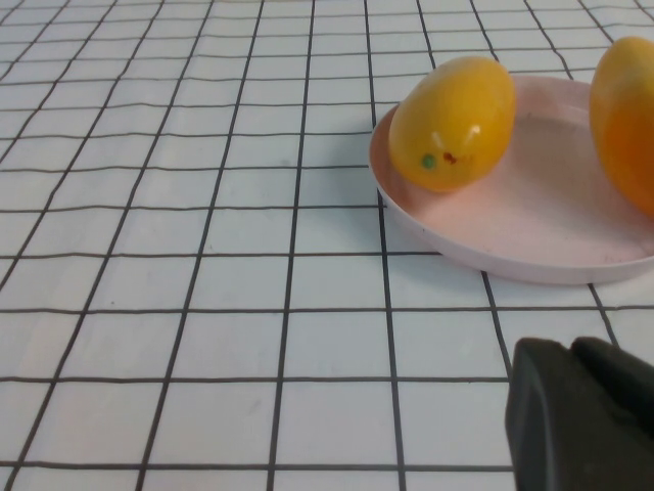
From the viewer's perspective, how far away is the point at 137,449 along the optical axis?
24.2 cm

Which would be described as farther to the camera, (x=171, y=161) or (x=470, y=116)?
(x=171, y=161)

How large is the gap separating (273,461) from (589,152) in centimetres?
26.2

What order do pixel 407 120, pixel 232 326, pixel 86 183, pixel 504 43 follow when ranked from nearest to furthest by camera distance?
pixel 232 326 → pixel 407 120 → pixel 86 183 → pixel 504 43

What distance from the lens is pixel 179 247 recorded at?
0.330 m

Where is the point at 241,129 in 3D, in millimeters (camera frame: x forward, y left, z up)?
(415, 55, 84)

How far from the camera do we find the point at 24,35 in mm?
547

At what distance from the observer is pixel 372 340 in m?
0.275

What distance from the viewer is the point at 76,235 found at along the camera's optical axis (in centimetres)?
34.1

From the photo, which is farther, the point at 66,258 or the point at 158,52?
the point at 158,52

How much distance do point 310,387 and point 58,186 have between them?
0.709 feet

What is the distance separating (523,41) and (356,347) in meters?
0.334

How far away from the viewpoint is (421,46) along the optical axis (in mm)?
493

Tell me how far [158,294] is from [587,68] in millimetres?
346

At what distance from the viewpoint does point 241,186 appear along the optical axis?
36.8cm

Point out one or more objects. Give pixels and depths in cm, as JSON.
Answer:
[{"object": "pink plate", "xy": [531, 219], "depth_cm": 32.9}]

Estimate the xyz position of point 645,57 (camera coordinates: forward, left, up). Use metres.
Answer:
(0.323, -0.167, 0.102)

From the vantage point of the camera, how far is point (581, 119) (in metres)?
0.391
